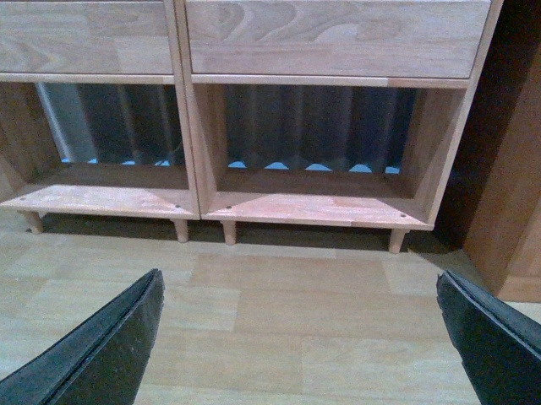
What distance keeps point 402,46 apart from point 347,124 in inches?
15.02

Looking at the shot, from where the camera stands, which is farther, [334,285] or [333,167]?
[333,167]

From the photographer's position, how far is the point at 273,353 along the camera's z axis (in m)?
0.676

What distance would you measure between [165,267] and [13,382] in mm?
842

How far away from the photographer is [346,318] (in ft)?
2.449

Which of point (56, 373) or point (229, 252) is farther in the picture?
point (229, 252)

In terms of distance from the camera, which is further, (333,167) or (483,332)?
(333,167)

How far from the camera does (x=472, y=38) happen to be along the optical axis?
61.2 cm

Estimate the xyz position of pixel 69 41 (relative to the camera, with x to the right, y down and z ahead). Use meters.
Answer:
(-0.408, -0.336, 0.677)

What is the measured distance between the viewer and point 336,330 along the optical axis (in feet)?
2.365

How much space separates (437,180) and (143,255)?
2.538 ft

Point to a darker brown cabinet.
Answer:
(512, 194)

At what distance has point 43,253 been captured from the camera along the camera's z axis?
2.941ft

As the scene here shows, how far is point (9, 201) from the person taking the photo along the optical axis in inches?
37.53

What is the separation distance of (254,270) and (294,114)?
0.476 meters

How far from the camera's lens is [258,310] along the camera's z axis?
76.6 centimetres

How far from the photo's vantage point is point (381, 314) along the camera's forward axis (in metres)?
0.761

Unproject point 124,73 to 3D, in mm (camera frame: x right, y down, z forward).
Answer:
(-305, -279, 700)
